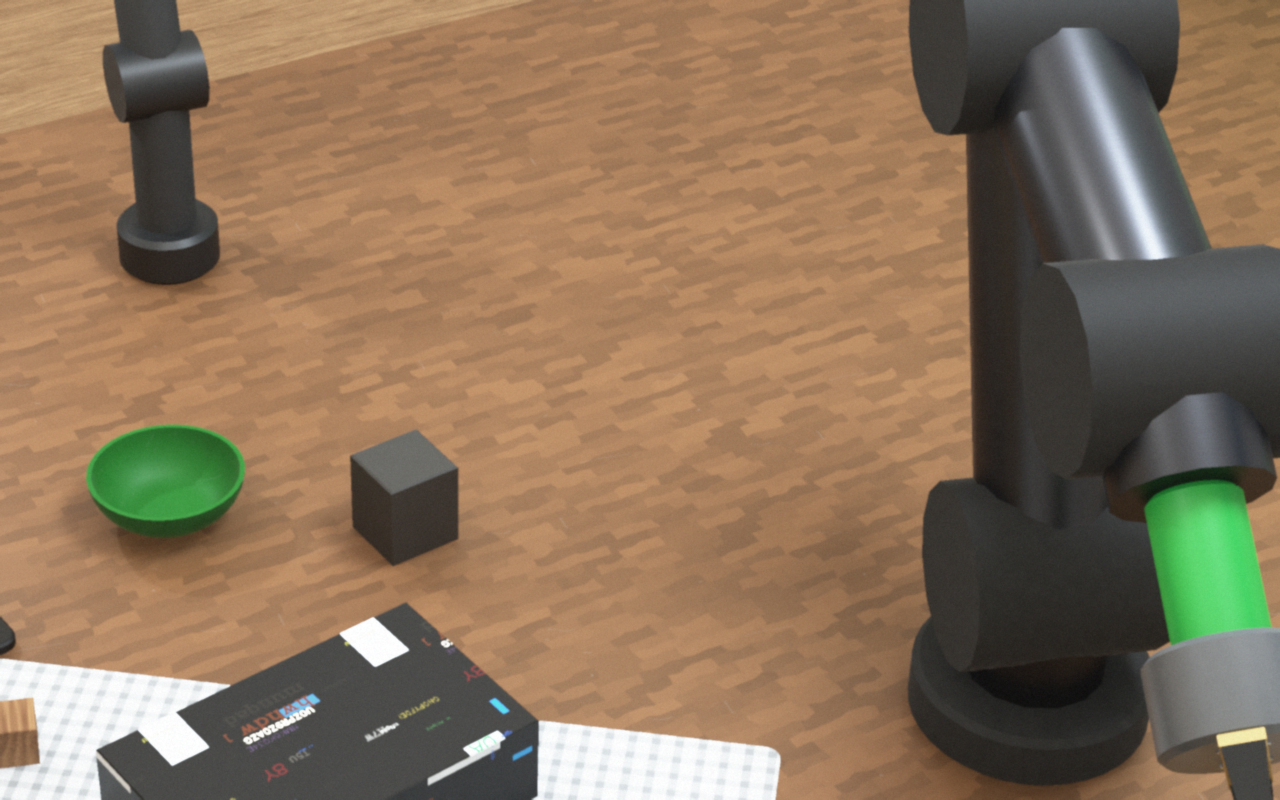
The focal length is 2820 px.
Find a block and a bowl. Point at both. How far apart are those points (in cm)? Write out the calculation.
Block: pixel (404, 497), depth ≈ 168.5 cm
Bowl: pixel (166, 479), depth ≈ 176.5 cm
Gap across the image ≈ 15.6 cm
Depth gap = 176.5 - 168.5 = 8.0 cm
Straight-line distance = √(gap across the image² + depth gap²) = √(15.6² + 8.0²) = 17.5 cm
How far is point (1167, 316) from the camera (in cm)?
133.5
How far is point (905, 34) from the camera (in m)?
2.273
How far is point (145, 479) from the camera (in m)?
1.762
